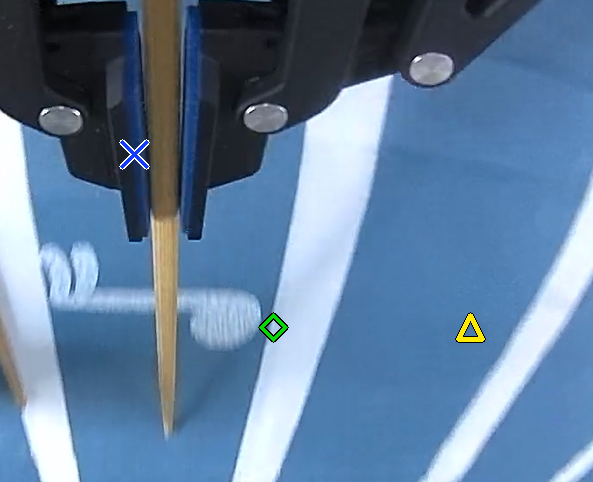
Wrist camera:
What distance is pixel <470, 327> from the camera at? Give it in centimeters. 26.5
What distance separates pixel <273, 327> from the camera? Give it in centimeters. 25.2
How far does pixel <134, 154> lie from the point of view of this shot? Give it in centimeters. 8.5
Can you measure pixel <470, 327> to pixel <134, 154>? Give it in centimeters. 22.1
